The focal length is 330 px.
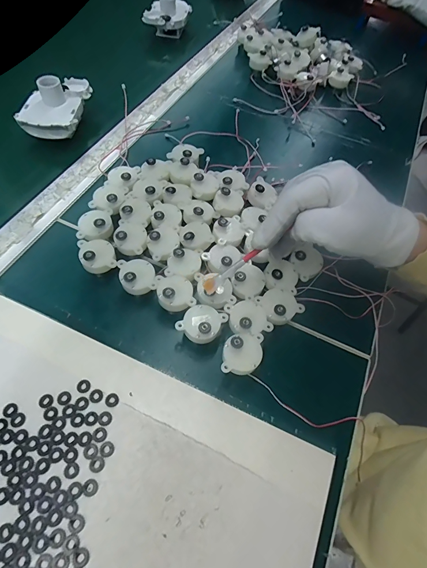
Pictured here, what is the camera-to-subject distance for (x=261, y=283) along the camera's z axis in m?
0.308

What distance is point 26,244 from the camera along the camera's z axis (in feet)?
1.116

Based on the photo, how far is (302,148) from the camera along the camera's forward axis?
45.7 cm

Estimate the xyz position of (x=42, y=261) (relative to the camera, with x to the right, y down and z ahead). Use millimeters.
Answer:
(-172, -22, 331)

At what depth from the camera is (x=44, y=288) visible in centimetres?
31.4

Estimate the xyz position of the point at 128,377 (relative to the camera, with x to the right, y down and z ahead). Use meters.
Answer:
(-0.072, 0.079, 0.277)

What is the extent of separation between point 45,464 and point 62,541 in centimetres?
5.0

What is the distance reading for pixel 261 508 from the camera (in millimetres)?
238

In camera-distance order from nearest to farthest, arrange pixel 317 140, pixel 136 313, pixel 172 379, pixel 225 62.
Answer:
pixel 172 379, pixel 136 313, pixel 317 140, pixel 225 62

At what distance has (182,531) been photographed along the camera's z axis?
225 mm

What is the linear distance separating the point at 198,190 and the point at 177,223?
49 millimetres

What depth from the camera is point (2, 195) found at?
872 mm

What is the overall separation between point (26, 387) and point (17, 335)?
48mm

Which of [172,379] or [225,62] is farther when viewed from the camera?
[225,62]

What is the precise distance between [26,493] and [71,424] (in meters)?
0.050

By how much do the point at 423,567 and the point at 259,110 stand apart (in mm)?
524

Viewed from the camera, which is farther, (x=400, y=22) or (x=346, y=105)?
(x=400, y=22)

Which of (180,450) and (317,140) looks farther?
(317,140)

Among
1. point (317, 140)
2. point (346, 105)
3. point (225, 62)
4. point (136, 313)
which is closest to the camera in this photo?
point (136, 313)

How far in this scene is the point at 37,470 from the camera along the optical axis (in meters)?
0.237

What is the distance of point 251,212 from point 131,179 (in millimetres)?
137

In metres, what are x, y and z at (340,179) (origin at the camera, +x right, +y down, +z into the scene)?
(0.095, -0.078, 0.245)

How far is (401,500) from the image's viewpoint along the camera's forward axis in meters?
0.222
